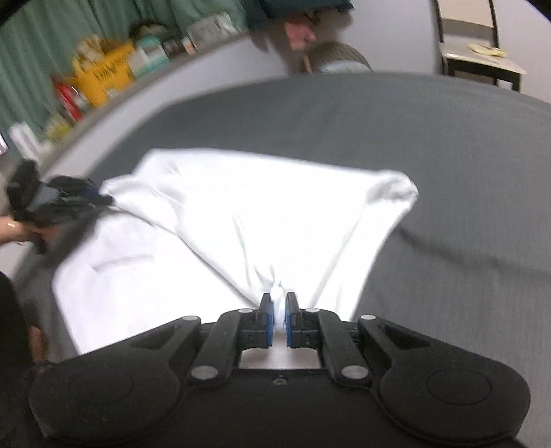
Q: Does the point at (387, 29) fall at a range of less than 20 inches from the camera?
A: Nope
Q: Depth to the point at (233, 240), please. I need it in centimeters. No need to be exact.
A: Estimated at 22 centimeters.
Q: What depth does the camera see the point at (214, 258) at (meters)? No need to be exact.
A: Approximately 0.21 meters.
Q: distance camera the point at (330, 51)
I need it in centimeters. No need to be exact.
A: I'd say 128 centimeters.
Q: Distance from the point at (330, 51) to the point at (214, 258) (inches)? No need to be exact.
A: Around 65 inches, point to point.
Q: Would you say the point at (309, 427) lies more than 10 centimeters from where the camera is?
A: Nope
